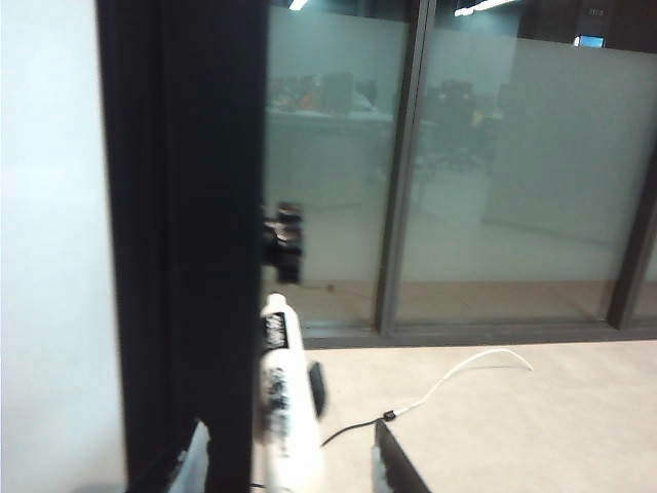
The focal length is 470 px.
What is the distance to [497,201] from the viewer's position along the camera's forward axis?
1.692 meters

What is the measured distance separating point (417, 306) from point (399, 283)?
131 millimetres

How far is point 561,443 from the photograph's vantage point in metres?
1.415

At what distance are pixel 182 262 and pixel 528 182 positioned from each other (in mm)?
1751

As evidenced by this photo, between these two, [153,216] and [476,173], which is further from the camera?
[476,173]

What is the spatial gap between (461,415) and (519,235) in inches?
27.44

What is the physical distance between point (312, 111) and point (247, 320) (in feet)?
4.730

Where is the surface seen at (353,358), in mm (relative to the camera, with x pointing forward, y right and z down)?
(1750, 72, 427)

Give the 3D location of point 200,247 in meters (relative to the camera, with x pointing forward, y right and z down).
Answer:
(0.108, -0.031, 0.000)

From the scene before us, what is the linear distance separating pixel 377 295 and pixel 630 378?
3.298 feet

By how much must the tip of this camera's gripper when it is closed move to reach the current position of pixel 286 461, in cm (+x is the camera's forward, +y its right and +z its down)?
(1.3, -0.2, 1.3)

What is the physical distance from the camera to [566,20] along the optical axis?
4.890 ft

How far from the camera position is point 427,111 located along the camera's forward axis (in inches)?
60.47

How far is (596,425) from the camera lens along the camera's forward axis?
149.2 cm

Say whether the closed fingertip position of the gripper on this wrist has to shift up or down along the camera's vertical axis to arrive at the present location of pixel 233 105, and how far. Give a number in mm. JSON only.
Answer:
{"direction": "up", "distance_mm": 66}

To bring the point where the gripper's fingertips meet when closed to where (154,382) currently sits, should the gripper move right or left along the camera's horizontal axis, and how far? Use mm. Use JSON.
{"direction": "left", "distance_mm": 39}

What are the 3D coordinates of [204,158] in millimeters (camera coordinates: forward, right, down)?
(101, -28, -19)

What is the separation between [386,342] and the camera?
5.948 feet

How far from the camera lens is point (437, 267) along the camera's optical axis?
1.753 m

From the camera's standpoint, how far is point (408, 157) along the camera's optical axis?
1.557 m

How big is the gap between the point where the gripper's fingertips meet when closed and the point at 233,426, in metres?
0.035

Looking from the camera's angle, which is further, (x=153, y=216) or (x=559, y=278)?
(x=559, y=278)

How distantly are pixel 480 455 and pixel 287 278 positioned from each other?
55.77 inches

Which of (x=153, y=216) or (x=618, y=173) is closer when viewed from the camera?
(x=153, y=216)

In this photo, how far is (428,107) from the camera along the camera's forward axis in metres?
1.532
